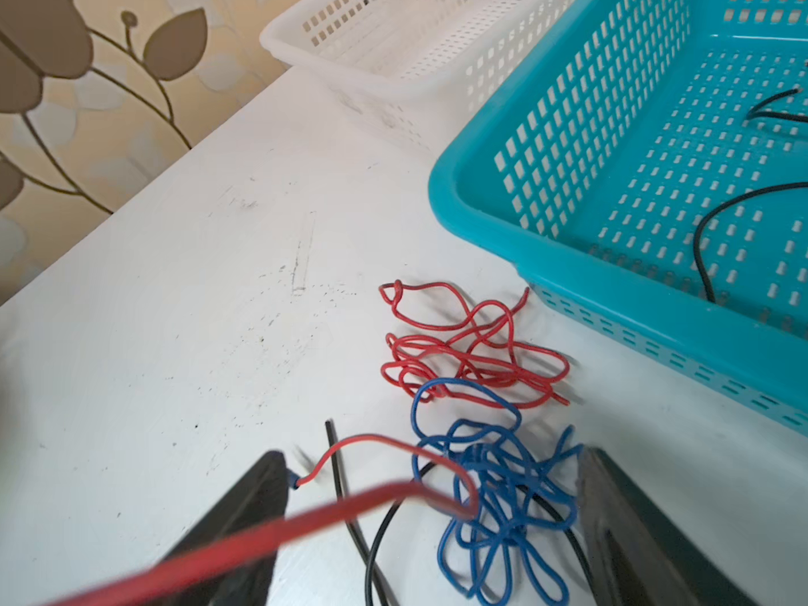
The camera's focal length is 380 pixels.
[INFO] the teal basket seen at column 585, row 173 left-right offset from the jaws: Right: 10cm
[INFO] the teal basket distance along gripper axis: 19cm
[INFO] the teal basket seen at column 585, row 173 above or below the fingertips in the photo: Above
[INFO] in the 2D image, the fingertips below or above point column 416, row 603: Above
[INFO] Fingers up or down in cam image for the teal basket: Up
